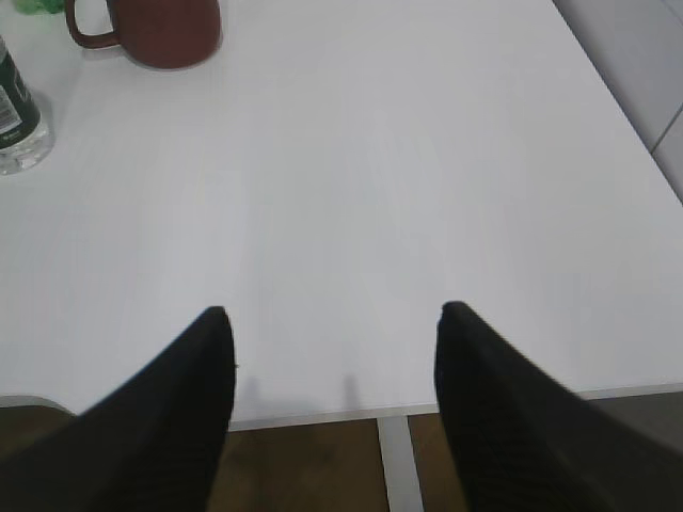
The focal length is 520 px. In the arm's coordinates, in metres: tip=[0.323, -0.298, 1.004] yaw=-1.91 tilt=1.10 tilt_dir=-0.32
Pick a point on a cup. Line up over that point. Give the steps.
Cup: at (167, 34)
Going straight down, the gripper lands at: (343, 505)
Offset right in the picture ≈ -0.125 m
Offset up in the picture ≈ 0.307 m
Picture right, in the arm's axes = (cos(yaw), sin(yaw)) = (cos(-1.91), sin(-1.91)) = (-0.333, -0.943)
Picture up, in the arm's axes = (-sin(yaw), cos(yaw)) = (0.943, -0.333)
Move = offset right × picture right + offset up × picture up = -0.125 × (-0.333, -0.943) + 0.307 × (0.943, -0.333) = (0.331, 0.016) m
New position = tip + move = (0.323, -0.298) + (0.331, 0.016) = (0.654, -0.282) m
Distance to move = √(0.331² + 0.016²) = 0.331 m
Already lined up (within 0.02 m)? 0.331 ≥ 0.02, so no
